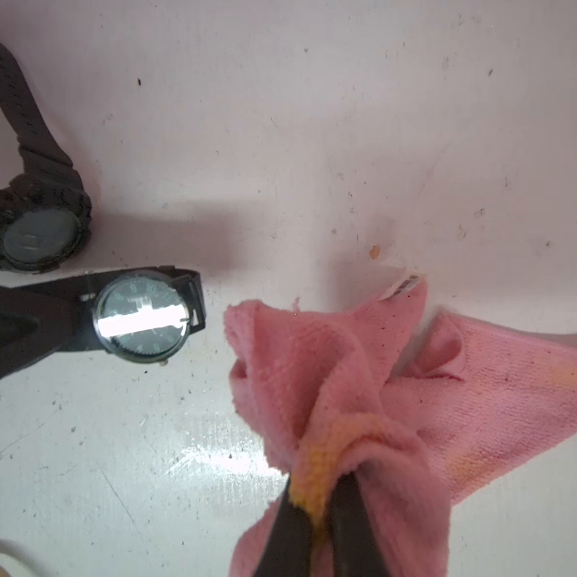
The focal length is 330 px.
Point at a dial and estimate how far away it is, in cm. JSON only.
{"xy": [141, 310], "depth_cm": 14.6}
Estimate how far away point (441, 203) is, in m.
0.190
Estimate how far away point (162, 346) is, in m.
0.149
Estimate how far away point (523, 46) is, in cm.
18.6
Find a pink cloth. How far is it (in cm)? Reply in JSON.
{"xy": [495, 393], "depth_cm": 18.2}
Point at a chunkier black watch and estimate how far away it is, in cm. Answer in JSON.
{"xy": [25, 229], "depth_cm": 17.0}
